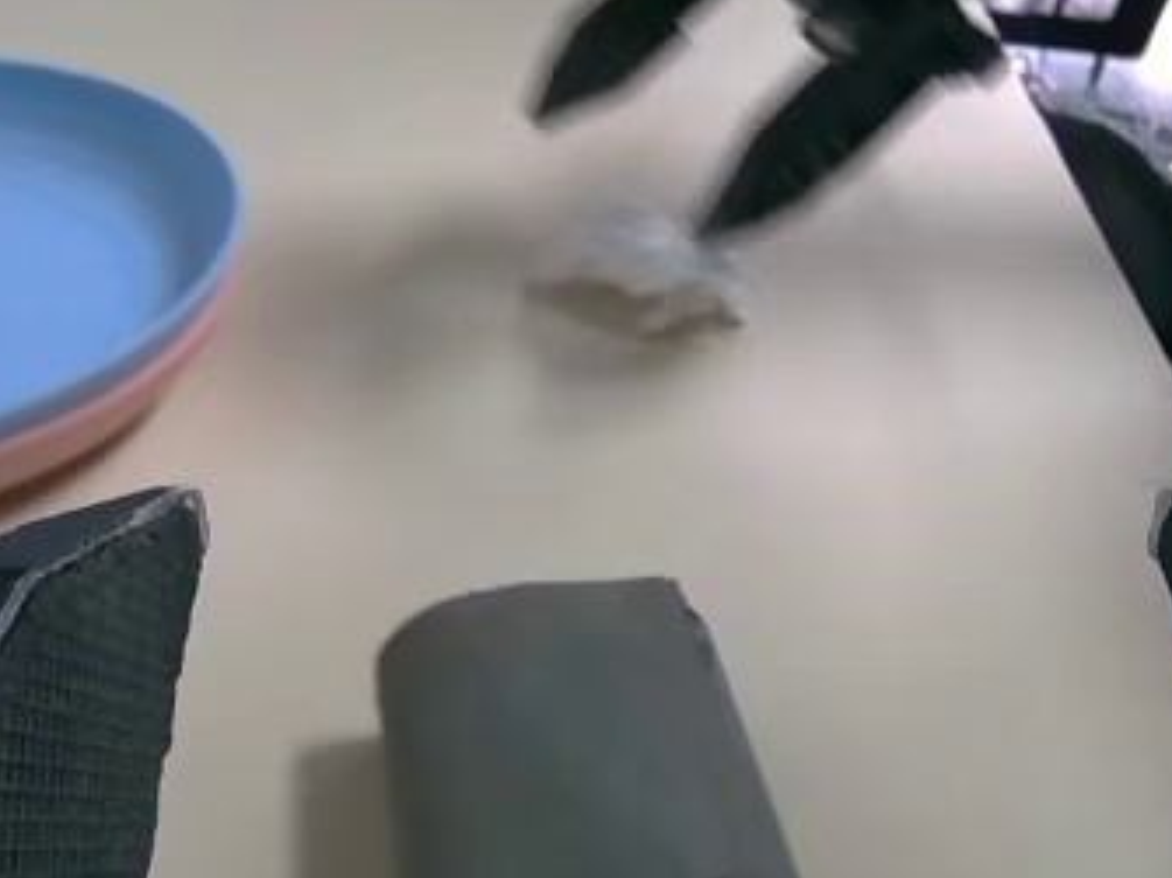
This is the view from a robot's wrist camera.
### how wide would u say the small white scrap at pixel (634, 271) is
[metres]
0.035 metres

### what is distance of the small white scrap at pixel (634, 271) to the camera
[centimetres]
37.2 centimetres

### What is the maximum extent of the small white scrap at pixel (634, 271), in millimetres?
56 millimetres

